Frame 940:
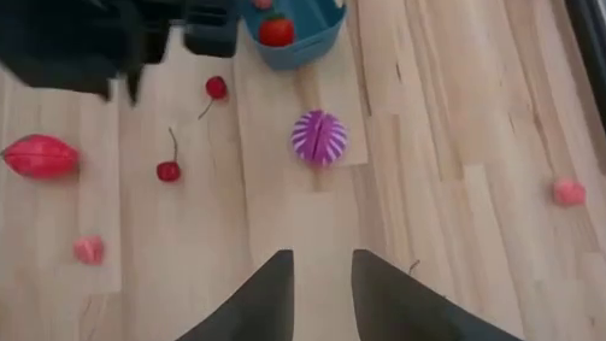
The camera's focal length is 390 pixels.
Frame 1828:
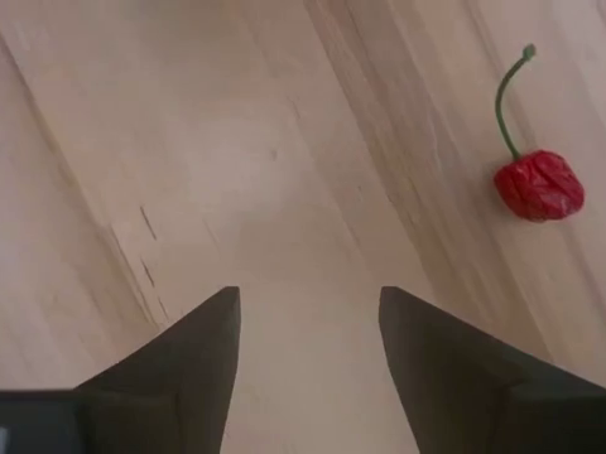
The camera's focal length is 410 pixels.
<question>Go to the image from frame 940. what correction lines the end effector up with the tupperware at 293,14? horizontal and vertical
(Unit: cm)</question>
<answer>0.8 to the left, then 9.5 up</answer>
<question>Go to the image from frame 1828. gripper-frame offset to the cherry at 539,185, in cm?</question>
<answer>7.5 to the right, then 2.3 up, then 3.3 forward</answer>
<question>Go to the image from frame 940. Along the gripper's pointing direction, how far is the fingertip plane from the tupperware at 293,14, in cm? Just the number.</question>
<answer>40.7</answer>
